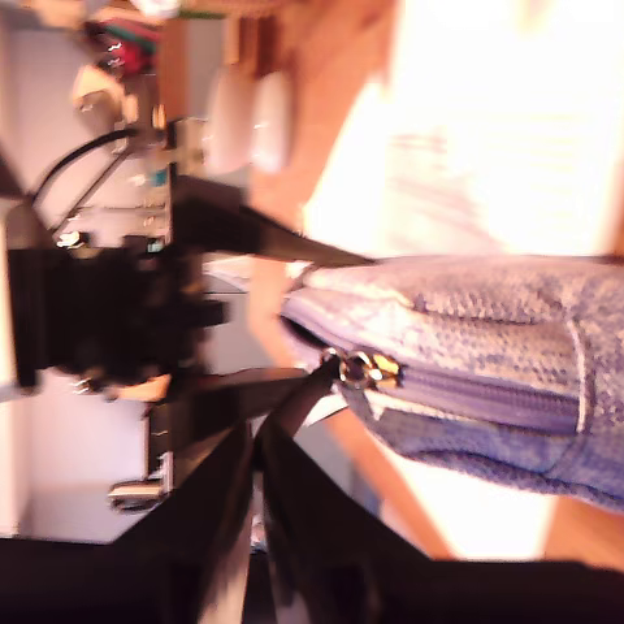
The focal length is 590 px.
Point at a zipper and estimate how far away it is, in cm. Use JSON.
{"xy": [475, 397], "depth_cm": 18.0}
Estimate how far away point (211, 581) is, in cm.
7.7
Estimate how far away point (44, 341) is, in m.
0.222
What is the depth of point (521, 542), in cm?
25.2
